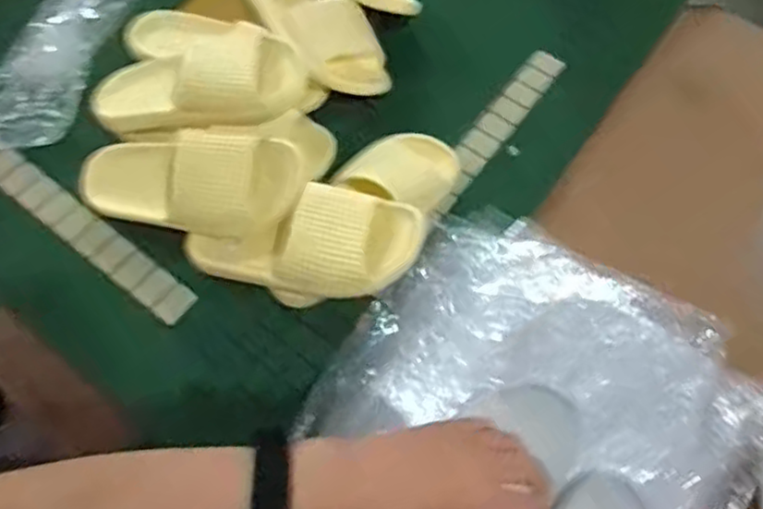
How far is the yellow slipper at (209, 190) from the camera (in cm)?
73.6
